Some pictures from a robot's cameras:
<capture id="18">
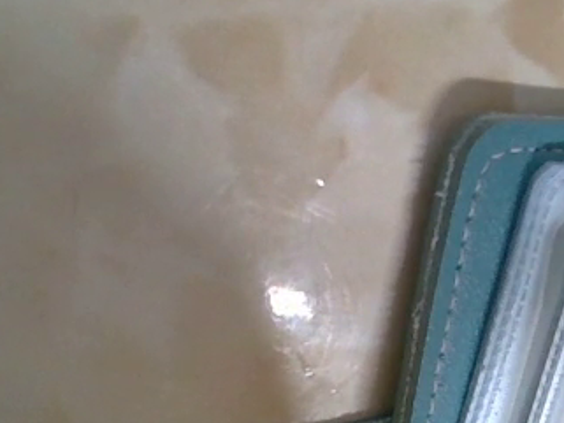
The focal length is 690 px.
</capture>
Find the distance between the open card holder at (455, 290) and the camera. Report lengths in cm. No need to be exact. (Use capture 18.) 8
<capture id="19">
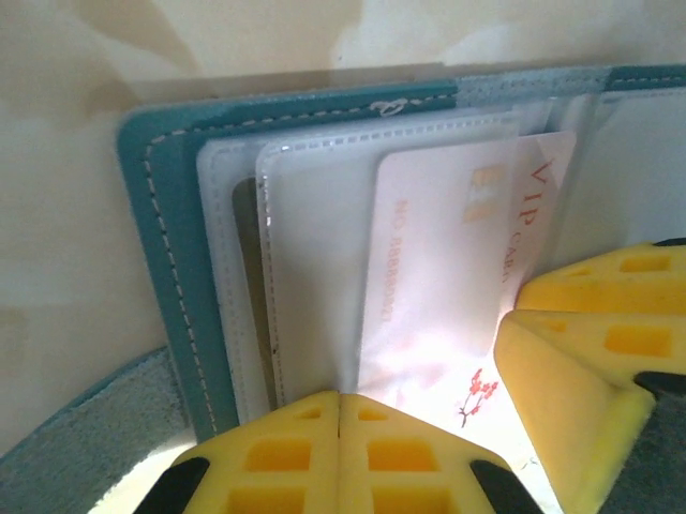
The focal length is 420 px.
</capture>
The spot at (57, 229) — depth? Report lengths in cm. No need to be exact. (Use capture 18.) 6
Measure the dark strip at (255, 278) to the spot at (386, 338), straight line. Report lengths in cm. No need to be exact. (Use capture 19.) 3
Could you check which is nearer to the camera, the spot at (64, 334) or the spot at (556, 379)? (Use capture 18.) spot at (64, 334)
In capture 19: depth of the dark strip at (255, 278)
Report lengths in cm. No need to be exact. 7
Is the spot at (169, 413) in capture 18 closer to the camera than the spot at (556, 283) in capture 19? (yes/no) Yes.
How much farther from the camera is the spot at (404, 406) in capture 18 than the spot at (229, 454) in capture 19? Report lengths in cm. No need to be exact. 2
